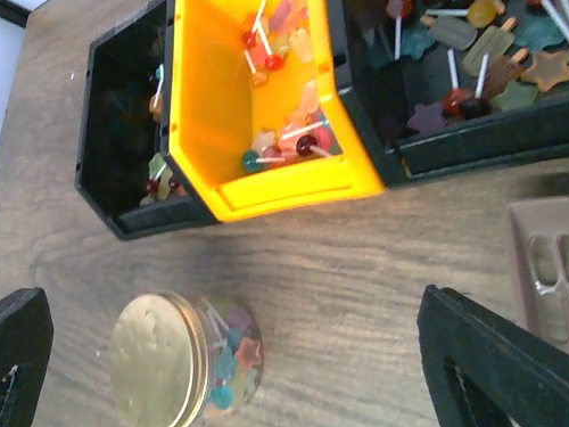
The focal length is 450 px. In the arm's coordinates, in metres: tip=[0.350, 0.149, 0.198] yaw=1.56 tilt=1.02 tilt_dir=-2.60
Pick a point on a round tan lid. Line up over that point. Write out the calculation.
Round tan lid: at (154, 362)
Spot straight below the gripper: (470, 324)
Error right in the picture ~ -0.168 m
Error up in the picture ~ -0.023 m
Picture right, in the arm's axes = (cos(yaw), sin(yaw)) = (cos(1.56), sin(1.56)) = (0.011, 1.000)
Picture up, in the arm's axes = (-sin(yaw), cos(yaw)) = (-1.000, 0.011)
Move = error right * picture right + error up * picture up = -0.168 * (0.011, 1.000) + (-0.023) * (-1.000, 0.011) = (0.021, -0.168) m
Target = tip + move = (0.350, 0.149) + (0.021, -0.168) = (0.371, -0.019) m
Distance to move = sqrt(0.021**2 + (-0.168)**2) = 0.169 m
Lined up already (within 0.02 m)? 0.169 >= 0.02, so no
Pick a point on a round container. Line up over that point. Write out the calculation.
Round container: at (187, 354)
Spot straight below the gripper: (470, 324)
Error right in the picture ~ -0.137 m
Error up in the picture ~ -0.016 m
Picture right, in the arm's axes = (cos(yaw), sin(yaw)) = (cos(1.56), sin(1.56)) = (0.011, 1.000)
Picture up, in the arm's axes = (-sin(yaw), cos(yaw)) = (-1.000, 0.011)
Move = error right * picture right + error up * picture up = -0.137 * (0.011, 1.000) + (-0.016) * (-1.000, 0.011) = (0.014, -0.137) m
Target = tip + move = (0.350, 0.149) + (0.014, -0.137) = (0.364, 0.012) m
Distance to move = sqrt(0.014**2 + (-0.137)**2) = 0.138 m
Lined up already (within 0.02 m)? 0.138 >= 0.02, so no
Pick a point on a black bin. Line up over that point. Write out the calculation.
Black bin: at (121, 132)
Spot straight below the gripper: (470, 324)
Error right in the picture ~ -0.256 m
Error up in the picture ~ 0.165 m
Picture right, in the arm's axes = (cos(yaw), sin(yaw)) = (cos(1.56), sin(1.56)) = (0.011, 1.000)
Picture up, in the arm's axes = (-sin(yaw), cos(yaw)) = (-1.000, 0.011)
Move = error right * picture right + error up * picture up = -0.256 * (0.011, 1.000) + 0.165 * (-1.000, 0.011) = (-0.168, -0.254) m
Target = tip + move = (0.350, 0.149) + (-0.168, -0.254) = (0.182, -0.105) m
Distance to move = sqrt((-0.168)**2 + (-0.254)**2) = 0.305 m
Lined up already (within 0.02 m)? 0.305 >= 0.02, so no
